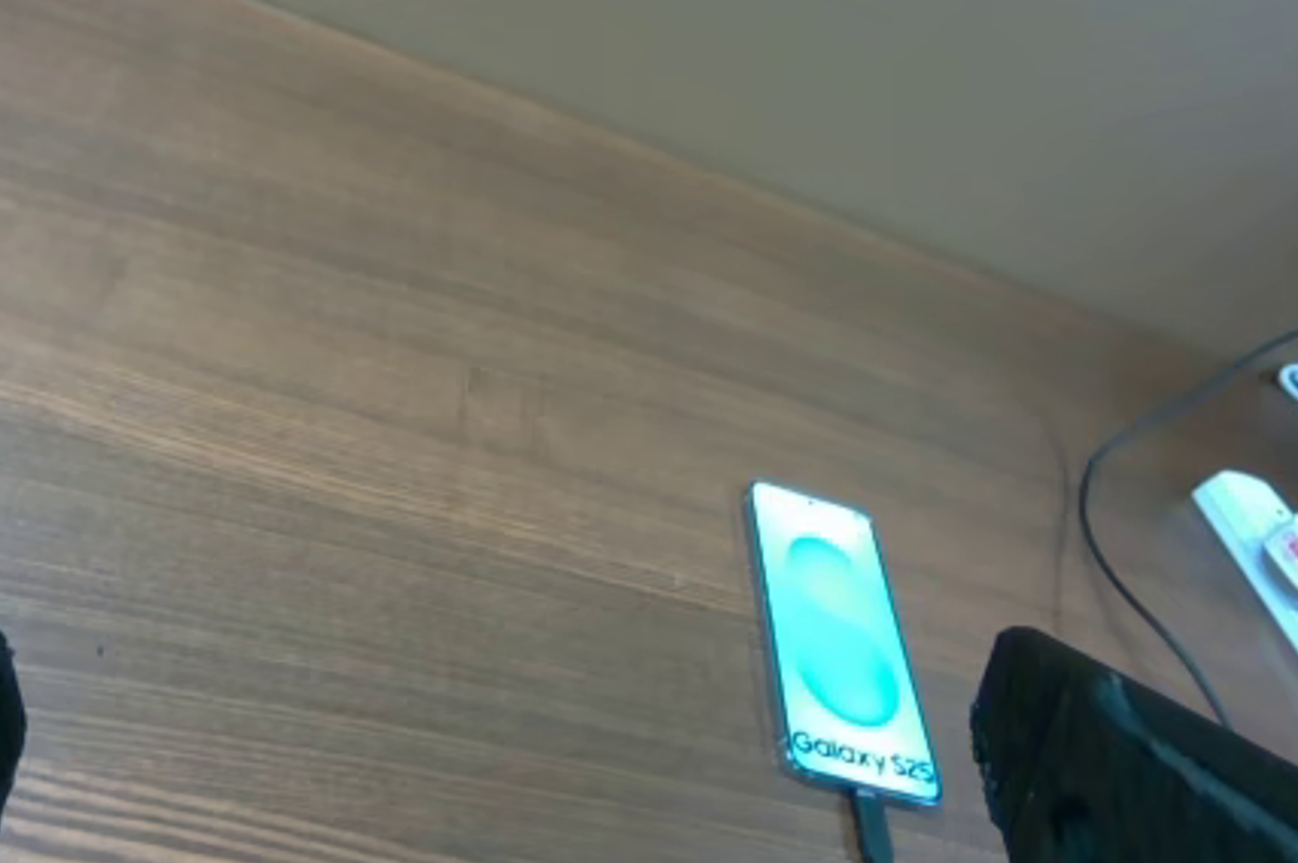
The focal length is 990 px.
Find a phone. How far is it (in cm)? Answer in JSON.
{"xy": [852, 742], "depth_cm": 38.8}
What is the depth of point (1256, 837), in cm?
6.2
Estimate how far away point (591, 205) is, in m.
0.616
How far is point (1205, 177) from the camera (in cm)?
71.4
